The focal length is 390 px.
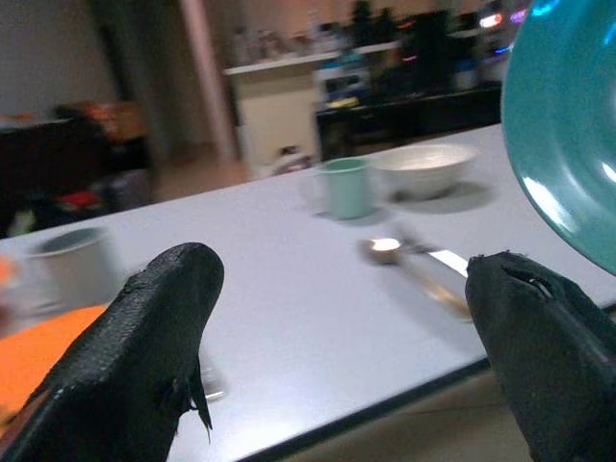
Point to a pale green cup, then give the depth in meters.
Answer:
(346,187), 0.607 meters

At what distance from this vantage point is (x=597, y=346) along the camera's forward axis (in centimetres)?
6.1

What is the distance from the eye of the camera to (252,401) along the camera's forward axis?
1.049 ft

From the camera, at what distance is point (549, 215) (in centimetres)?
20.2

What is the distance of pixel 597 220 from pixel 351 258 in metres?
0.324

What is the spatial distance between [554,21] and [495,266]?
0.184 metres

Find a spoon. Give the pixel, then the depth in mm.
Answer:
(386, 252), 483 mm

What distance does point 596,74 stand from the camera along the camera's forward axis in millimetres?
202

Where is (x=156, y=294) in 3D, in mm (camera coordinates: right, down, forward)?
(-28, 11, 70)

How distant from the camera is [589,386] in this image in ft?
0.196

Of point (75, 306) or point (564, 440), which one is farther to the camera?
point (75, 306)

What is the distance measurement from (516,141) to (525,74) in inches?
1.41

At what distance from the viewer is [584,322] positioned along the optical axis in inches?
2.59

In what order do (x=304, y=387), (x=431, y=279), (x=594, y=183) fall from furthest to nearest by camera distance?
(x=431, y=279) > (x=304, y=387) > (x=594, y=183)

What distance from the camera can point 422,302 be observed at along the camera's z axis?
0.398m

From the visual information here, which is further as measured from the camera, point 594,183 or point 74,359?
point 594,183

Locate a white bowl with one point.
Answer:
(423, 168)

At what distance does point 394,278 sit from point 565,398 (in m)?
0.385

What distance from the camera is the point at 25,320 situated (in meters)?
0.467

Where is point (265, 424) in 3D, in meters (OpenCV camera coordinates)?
(-0.035, 0.148, 0.298)
